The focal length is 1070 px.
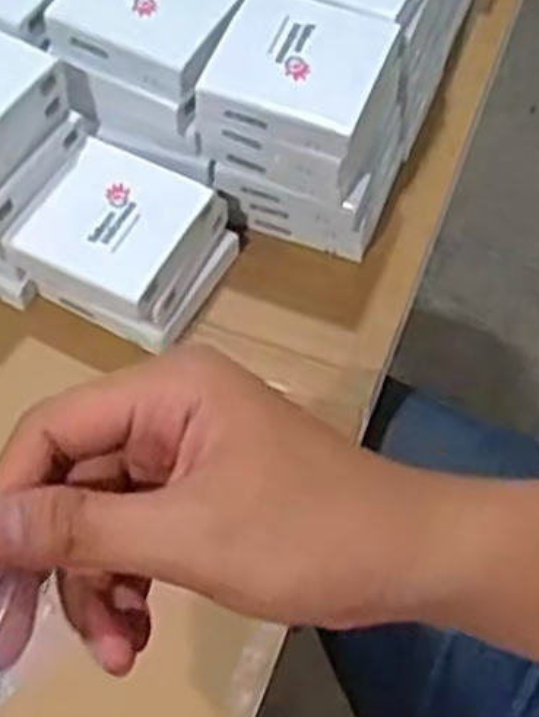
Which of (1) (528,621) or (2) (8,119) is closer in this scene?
(1) (528,621)

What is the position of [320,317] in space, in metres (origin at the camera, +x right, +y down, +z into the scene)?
(0.030, -0.024, 0.623)

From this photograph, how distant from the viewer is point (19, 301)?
614mm

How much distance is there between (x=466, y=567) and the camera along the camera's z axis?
0.32 metres

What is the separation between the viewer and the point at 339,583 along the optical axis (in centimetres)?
30.4

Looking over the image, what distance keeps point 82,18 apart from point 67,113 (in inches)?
2.04

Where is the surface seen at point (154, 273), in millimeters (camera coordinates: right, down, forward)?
(-61, -45, 562)

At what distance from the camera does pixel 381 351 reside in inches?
24.01

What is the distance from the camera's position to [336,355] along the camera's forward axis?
608 millimetres

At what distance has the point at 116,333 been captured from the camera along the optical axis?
0.61 m

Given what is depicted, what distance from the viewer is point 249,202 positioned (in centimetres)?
62.0

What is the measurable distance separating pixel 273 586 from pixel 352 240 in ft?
1.16

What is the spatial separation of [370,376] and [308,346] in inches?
1.53

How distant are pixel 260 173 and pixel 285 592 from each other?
13.12 inches

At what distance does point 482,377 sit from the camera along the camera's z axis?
1.43 m

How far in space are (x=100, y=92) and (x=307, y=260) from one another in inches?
6.20

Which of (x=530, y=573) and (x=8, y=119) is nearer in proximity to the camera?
(x=530, y=573)

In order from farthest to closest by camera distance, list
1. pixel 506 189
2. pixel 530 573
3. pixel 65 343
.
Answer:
pixel 506 189 → pixel 65 343 → pixel 530 573

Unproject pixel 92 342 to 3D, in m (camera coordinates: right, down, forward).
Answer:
(-0.100, -0.010, 0.610)

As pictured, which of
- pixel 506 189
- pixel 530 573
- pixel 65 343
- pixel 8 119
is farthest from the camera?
pixel 506 189

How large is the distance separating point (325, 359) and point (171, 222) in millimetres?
117

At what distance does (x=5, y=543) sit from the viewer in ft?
0.96
